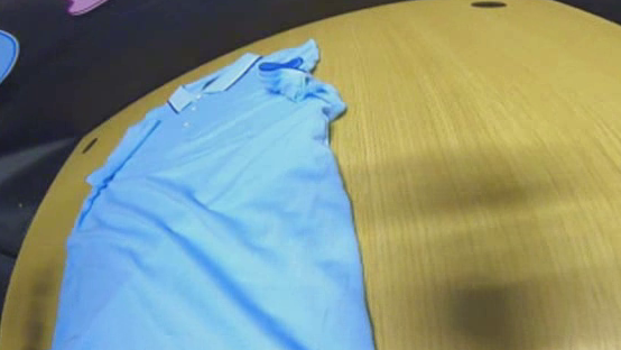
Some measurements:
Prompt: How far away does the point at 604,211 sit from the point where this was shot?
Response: around 0.160 metres

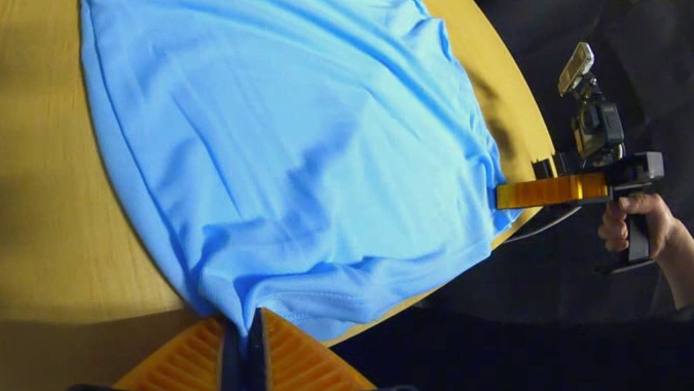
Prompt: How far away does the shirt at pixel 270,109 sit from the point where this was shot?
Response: around 0.171 metres

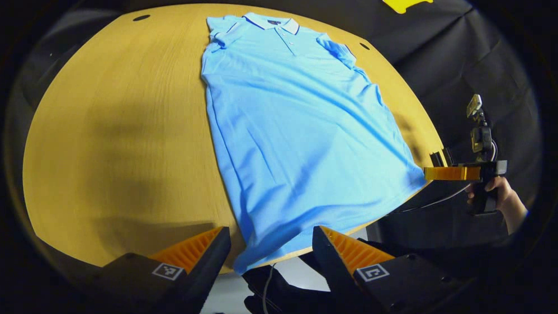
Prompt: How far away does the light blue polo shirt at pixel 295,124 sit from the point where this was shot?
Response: around 0.222 metres

